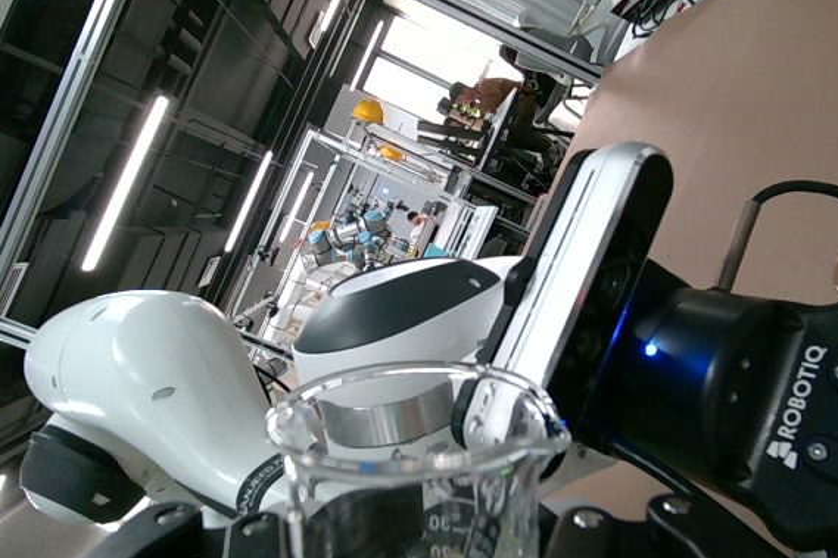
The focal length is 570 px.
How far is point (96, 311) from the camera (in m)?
0.419
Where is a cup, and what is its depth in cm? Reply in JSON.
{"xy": [417, 461], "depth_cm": 10.4}
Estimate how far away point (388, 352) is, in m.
0.274
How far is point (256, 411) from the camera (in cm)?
41.9
